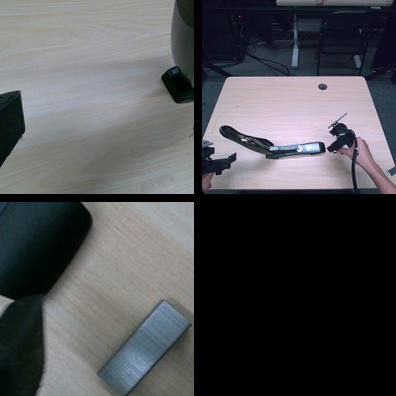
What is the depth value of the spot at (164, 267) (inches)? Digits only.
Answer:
4.9
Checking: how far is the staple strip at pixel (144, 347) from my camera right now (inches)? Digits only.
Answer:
4.8
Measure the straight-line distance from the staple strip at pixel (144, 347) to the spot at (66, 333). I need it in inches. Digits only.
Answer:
1.2
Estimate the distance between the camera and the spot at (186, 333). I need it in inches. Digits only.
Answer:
4.9
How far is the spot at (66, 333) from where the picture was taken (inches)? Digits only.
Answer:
5.1
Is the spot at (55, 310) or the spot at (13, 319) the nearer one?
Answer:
spot at (13, 319)
